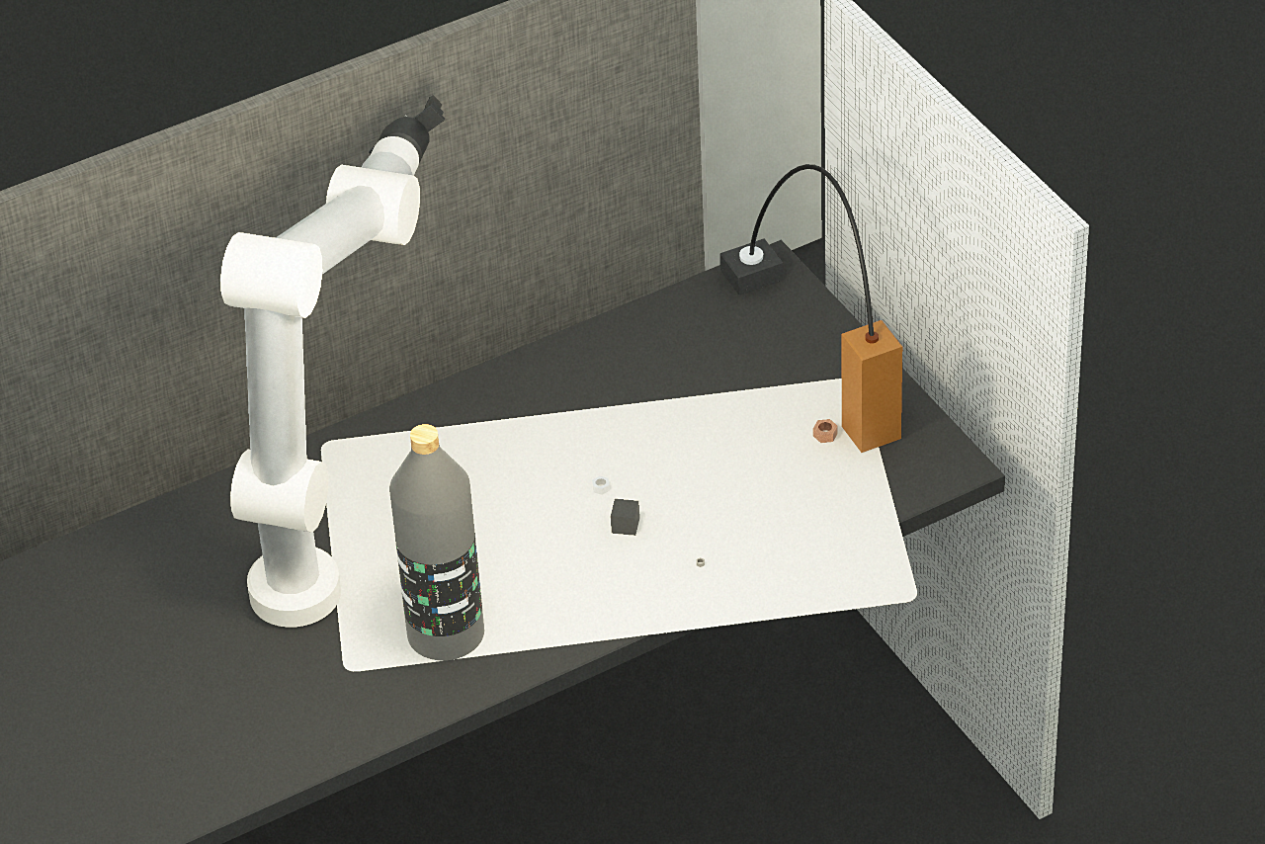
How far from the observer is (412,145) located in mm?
4191

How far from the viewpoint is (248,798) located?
391.9 cm

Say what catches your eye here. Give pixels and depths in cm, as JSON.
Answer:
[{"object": "bottle", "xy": [437, 550], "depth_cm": 393.2}]

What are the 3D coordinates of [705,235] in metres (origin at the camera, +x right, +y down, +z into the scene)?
(0.109, -0.280, 5.429)

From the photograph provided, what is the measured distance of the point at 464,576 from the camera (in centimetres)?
397.8

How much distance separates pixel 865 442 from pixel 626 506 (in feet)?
0.989

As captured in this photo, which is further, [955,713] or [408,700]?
[955,713]

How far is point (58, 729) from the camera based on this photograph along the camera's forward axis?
13.128 feet

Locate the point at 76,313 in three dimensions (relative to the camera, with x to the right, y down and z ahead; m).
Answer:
(-0.666, -0.130, 4.323)

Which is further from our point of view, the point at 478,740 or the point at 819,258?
the point at 819,258

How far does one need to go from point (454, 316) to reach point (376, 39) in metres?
1.416

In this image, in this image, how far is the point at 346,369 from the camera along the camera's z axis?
461.3 centimetres

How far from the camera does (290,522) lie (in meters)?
3.989

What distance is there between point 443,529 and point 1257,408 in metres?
1.745

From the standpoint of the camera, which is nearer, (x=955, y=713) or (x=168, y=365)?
(x=168, y=365)

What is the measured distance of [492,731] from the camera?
4.854 m

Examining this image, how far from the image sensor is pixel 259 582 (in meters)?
4.104

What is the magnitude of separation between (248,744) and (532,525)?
1.470 feet
